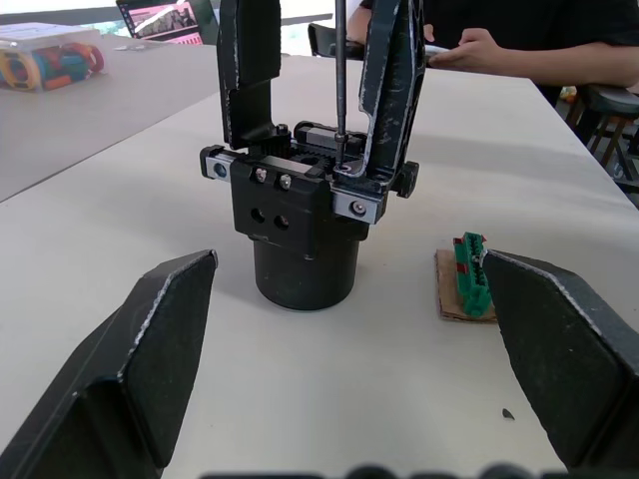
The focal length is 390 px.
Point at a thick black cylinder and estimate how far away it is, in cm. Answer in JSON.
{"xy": [298, 283], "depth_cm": 16.4}
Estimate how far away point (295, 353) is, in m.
0.159
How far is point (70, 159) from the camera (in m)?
0.305
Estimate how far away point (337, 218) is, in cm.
14.6
